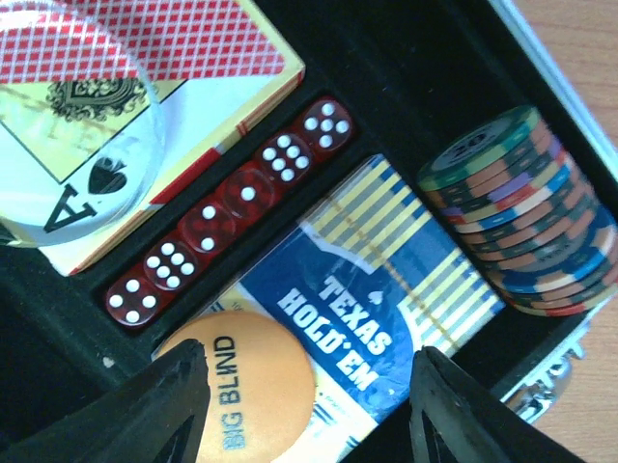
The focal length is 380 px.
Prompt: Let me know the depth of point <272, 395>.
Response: around 11.0 cm

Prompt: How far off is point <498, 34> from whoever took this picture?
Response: around 11.3 cm

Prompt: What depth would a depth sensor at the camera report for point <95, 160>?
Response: around 9.8 cm

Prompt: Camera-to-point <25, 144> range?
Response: around 9.6 cm

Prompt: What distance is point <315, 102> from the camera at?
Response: around 11.7 cm

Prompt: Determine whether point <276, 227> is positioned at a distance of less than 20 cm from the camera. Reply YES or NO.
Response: YES

